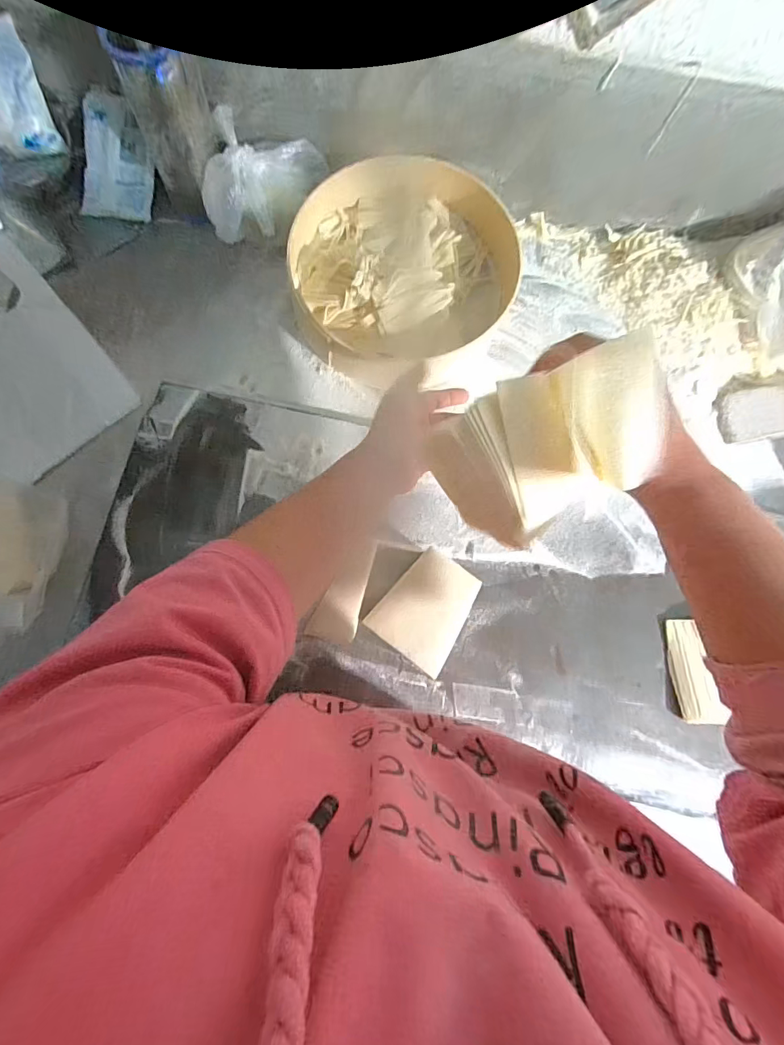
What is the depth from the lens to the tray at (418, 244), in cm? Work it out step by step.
Edge pixels: (286, 256), (521, 256)
Actual span across the view: about 30.7 cm
Apparent span = 521 - 286 = 235 px
Focal length: about 430 px
Depth = focal length * actual span / apparent span = 430 * 30.7 / 235 = 56.2 cm
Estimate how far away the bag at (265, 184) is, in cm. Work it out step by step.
Edge pixels: (227, 105), (227, 244)
Actual span across the view: about 18.4 cm
Apparent span = 244 - 105 = 139 px
Depth = focal length * actual span / apparent span = 430 * 18.4 / 139 = 56.9 cm
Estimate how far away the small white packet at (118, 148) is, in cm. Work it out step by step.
Edge pixels: (120, 95), (119, 221)
Actual span across the view: about 17.7 cm
Apparent span = sqrt((120 - 119)^2 + (221 - 95)^2) = 126 px
Depth = focal length * actual span / apparent span = 430 * 17.7 / 126 = 60.4 cm
